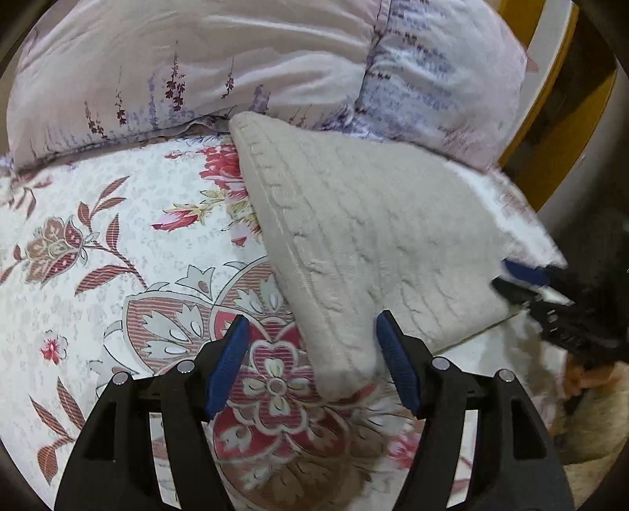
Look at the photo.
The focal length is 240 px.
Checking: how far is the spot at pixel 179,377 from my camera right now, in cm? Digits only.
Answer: 6.4
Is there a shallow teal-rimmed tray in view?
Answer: no
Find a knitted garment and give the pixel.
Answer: 354,236
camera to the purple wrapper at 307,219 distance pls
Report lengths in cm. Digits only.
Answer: purple wrapper not visible
